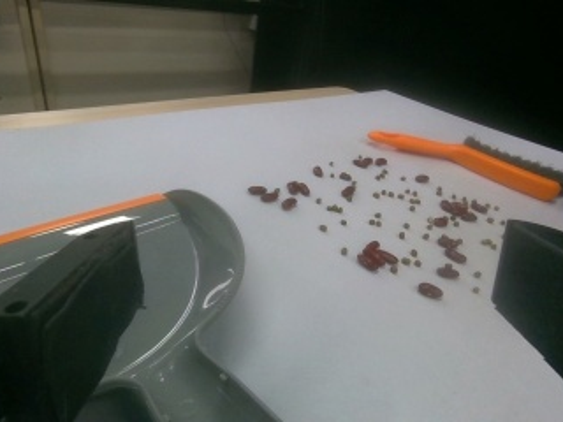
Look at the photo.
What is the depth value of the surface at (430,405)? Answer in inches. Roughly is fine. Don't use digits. Seven inches
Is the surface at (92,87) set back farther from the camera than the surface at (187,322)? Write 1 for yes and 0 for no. 1
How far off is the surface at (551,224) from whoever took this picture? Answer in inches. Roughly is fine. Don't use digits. Fourteen inches
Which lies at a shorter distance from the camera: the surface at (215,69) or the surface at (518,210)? The surface at (518,210)
